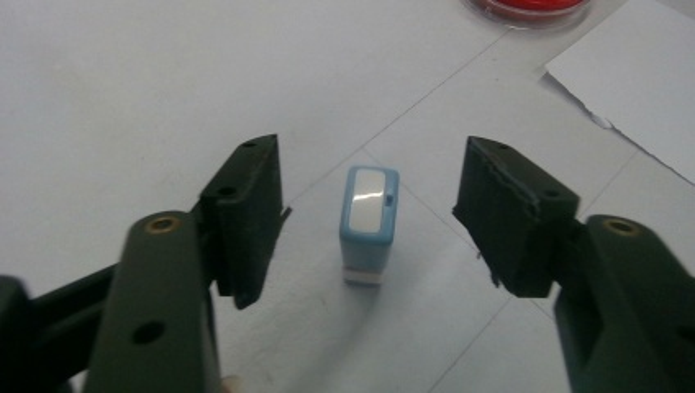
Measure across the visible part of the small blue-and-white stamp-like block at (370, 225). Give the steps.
Physical span ~ 1.4 cm
Edge pixels: (342, 222), (394, 228)
Span in pixels = sqrt((394 - 342)**2 + (228 - 222)**2) = 52 px
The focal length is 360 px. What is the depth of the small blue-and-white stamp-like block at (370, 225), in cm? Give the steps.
Depth = focal length * physical span / span in pixels = 360 * 1.4 / 52 = 9.7 cm
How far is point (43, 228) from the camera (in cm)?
15.6
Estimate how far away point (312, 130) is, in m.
0.18
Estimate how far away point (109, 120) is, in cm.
18.2
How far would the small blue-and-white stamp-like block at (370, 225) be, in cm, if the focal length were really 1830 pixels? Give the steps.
Depth = focal length * physical span / span in pixels = 1830 * 1.4 / 52 = 49.3 cm
